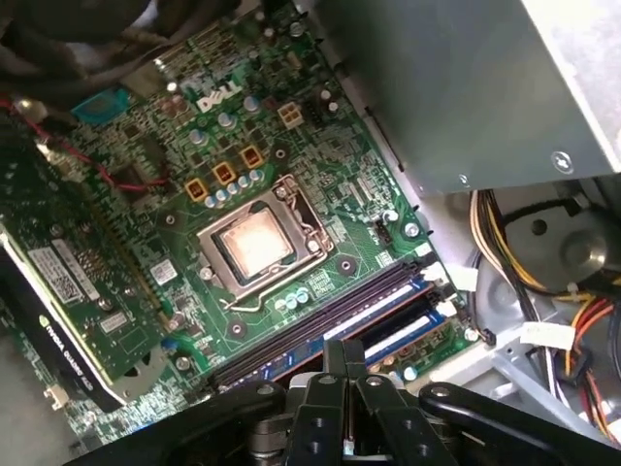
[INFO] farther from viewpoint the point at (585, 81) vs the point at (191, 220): the point at (191, 220)
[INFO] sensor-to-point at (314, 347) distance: 20.3cm
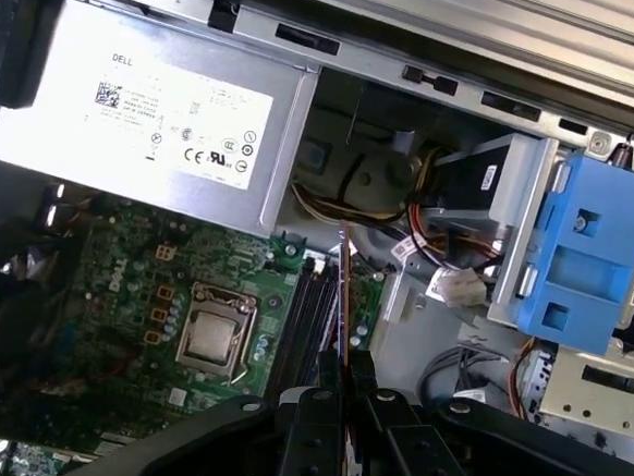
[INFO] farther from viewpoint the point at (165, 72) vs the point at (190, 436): the point at (165, 72)
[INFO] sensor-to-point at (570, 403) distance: 20.3cm
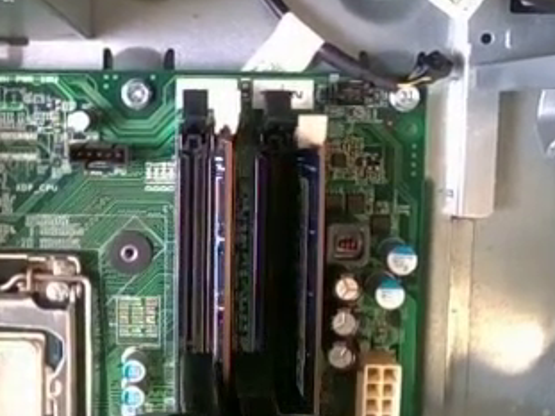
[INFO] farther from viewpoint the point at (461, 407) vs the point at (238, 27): the point at (461, 407)
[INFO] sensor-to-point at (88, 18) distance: 18.1cm
